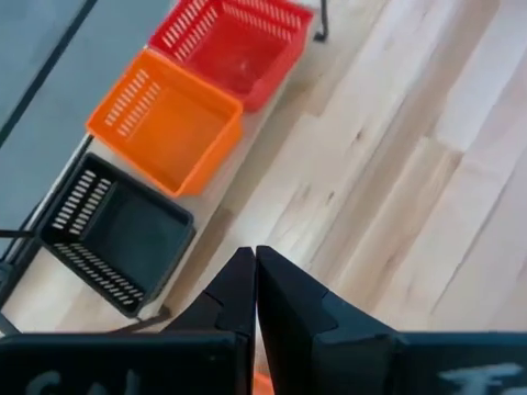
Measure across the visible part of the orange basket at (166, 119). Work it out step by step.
Real size ~ 15.3 cm
Opposite edges: (117, 83), (222, 162)
Apparent size = sqrt((222 - 117)**2 + (162 - 83)**2) = 131 px
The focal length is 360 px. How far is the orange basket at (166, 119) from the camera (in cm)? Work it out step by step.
Distance from the camera = focal length * real size / apparent size = 360 * 15.3 / 131 = 42.0 cm
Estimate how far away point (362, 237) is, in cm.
37.6
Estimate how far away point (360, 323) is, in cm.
6.1
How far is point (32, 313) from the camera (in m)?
0.484
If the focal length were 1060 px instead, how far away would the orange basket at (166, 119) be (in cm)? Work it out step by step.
Distance from the camera = focal length * real size / apparent size = 1060 * 15.3 / 131 = 123.8 cm
